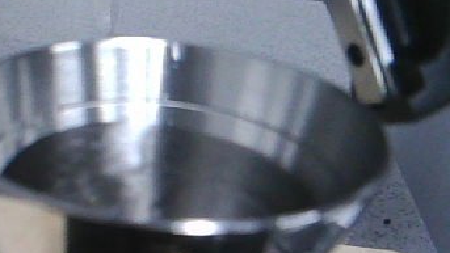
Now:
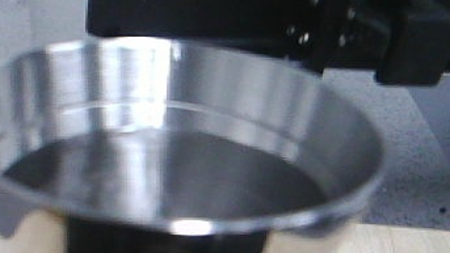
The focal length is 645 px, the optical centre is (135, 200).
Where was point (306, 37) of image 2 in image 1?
hidden
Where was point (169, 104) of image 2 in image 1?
moved
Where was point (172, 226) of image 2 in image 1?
moved
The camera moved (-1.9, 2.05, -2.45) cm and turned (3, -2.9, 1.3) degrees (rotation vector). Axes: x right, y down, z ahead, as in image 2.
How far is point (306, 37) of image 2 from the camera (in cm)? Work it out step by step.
Same point in image 1: hidden, so can't triangulate
Depth by eye: about 19.6 cm
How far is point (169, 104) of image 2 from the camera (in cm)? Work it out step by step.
Same point in image 1: it moved, so can't triangulate
Depth by eye: about 10.6 cm
